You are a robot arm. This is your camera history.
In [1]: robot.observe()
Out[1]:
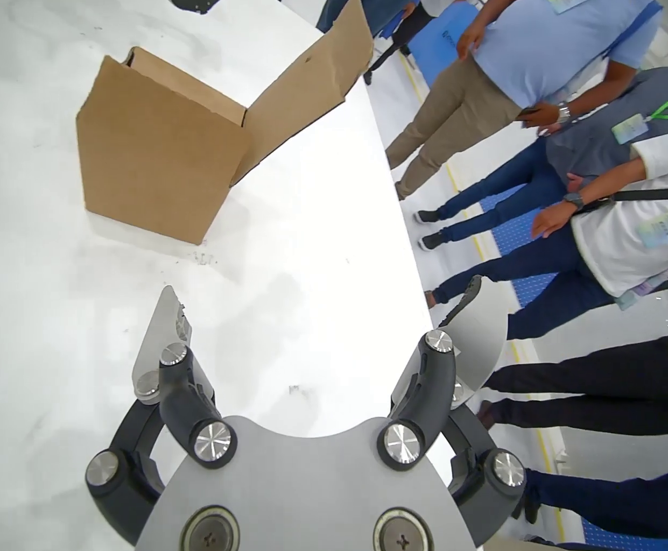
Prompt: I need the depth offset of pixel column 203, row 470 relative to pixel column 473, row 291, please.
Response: -1.7 inches

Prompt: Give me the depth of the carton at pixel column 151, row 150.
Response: 5.3 inches

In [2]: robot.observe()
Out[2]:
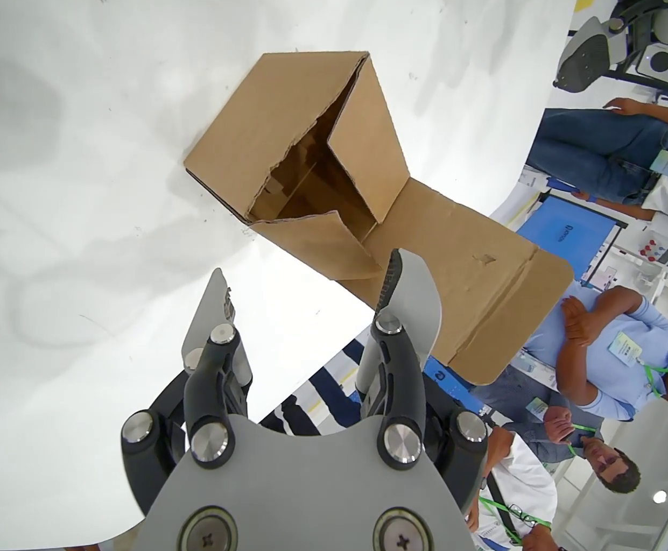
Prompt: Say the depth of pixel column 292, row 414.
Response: 54.0 inches

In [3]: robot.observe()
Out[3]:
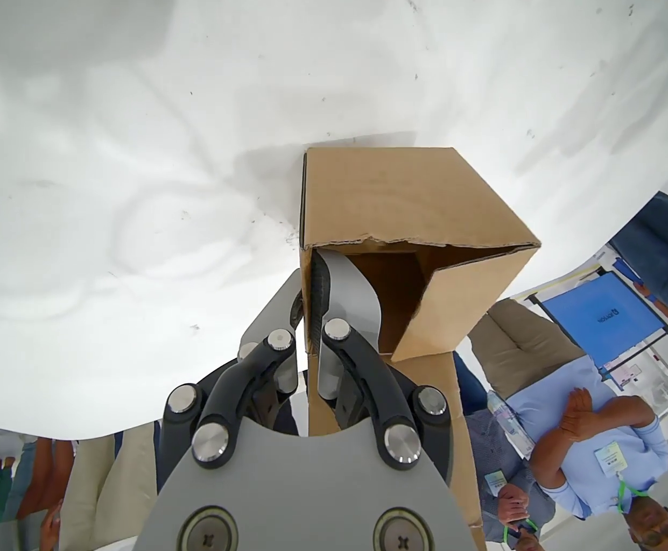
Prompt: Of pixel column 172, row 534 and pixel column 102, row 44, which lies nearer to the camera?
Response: pixel column 172, row 534

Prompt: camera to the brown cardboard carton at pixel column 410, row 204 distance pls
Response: 4.0 inches

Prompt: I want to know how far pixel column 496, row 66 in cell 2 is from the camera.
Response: 11.4 inches

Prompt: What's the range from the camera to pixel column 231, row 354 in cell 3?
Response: 11.9 inches

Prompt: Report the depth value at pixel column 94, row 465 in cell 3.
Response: 39.4 inches

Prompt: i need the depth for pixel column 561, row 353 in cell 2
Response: 39.3 inches

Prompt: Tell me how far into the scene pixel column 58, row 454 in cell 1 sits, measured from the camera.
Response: 4.7 inches

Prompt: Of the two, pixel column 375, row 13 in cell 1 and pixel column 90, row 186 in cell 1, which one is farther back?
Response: pixel column 375, row 13 in cell 1

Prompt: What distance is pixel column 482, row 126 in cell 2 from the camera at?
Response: 13.5 inches

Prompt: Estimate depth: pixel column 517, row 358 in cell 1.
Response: 87.7 inches

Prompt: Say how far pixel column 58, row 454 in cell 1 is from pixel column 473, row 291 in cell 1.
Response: 8.5 inches

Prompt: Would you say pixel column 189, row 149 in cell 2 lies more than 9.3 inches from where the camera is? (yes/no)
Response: no

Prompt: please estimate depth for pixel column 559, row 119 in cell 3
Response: 7.5 inches

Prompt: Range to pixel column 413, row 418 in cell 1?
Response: 2.6 inches

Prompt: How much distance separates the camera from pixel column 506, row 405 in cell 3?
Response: 42.4 inches

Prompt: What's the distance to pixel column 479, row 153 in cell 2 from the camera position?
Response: 15.0 inches

